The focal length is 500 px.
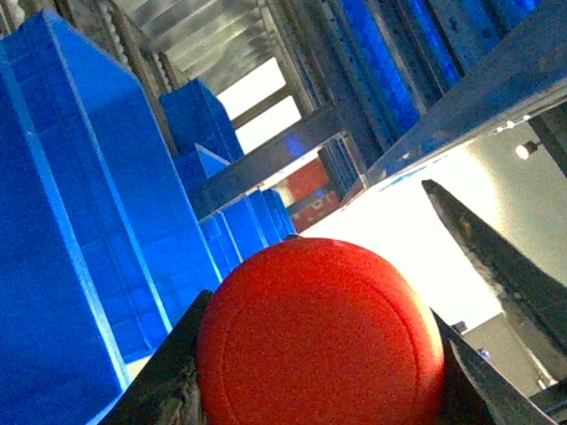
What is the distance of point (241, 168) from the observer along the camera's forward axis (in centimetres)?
95.0

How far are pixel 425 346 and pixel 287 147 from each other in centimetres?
86.9

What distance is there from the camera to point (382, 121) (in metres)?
0.805

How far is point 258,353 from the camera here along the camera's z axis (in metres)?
0.073

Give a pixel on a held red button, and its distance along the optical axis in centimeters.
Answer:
(317, 380), 7.2 centimeters

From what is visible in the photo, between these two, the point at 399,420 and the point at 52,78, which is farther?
the point at 52,78

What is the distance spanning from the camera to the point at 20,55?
53.3 centimetres

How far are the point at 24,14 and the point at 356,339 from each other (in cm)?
108.7

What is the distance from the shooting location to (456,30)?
1.148ft

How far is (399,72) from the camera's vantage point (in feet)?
1.819

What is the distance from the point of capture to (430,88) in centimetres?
52.9

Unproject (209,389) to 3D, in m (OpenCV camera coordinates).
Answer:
(-0.011, 0.026, 0.074)

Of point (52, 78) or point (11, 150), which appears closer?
point (11, 150)

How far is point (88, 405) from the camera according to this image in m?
0.363

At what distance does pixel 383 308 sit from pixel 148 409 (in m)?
0.036

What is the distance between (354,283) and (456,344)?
1.8 centimetres

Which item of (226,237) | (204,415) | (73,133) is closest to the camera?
(204,415)

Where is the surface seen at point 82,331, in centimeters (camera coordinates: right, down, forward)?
(-15.3, 9.0, 37.0)
